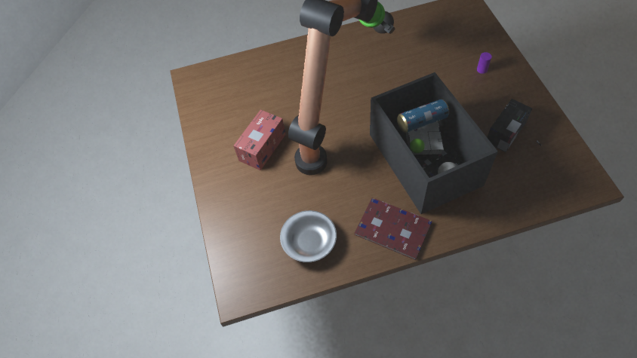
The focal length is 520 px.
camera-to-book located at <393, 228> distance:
1.38 metres
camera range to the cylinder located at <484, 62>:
1.61 metres
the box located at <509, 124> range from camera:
1.46 metres
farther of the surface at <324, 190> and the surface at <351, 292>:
the surface at <351, 292>
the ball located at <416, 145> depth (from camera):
1.38 metres
